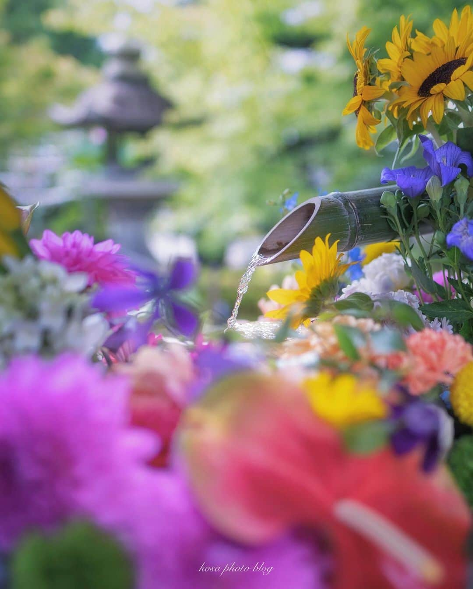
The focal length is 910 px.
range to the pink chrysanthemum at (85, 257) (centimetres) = 81.5
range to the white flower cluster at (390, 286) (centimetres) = 99.3
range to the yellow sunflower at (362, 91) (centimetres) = 97.4
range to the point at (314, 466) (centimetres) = 63.6
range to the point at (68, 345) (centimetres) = 70.0
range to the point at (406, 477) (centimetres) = 64.1
